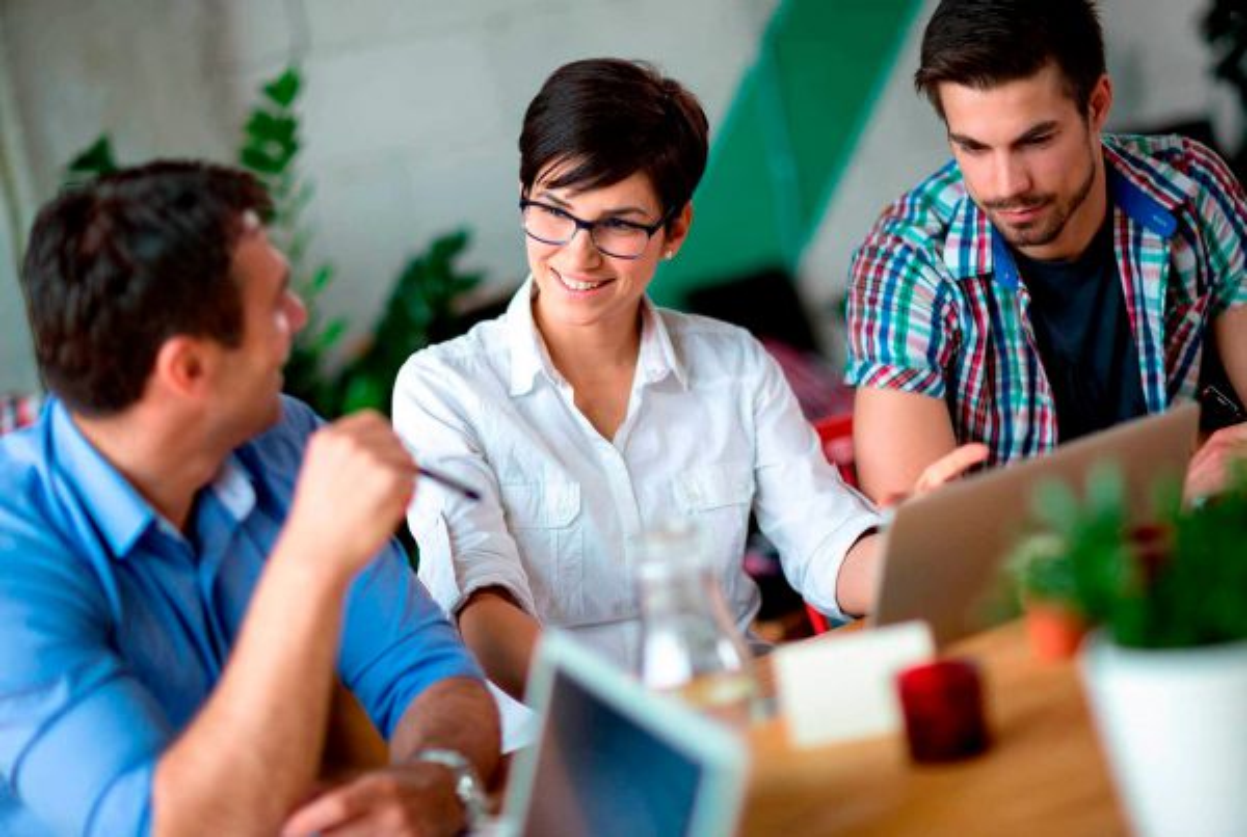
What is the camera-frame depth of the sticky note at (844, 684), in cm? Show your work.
Edge pixels: (773, 678), (936, 654)
Real span parallel to the image plane ≈ 13.5 cm
Apparent span = √((936 − 773)² + (678 − 654)²) = 165 px
Focal length ≈ 1610 px
Depth = focal length × real span ÷ apparent span = 1610 × 13.5 ÷ 165 = 131.7 cm
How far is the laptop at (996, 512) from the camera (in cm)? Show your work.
Edge pixels: (878, 586), (1192, 456)
Real span parallel to the image plane ≈ 31.6 cm
Apparent span = √((1192 − 878)² + (586 − 456)²) = 340 px
Depth = focal length × real span ÷ apparent span = 1610 × 31.6 ÷ 340 = 149.6 cm
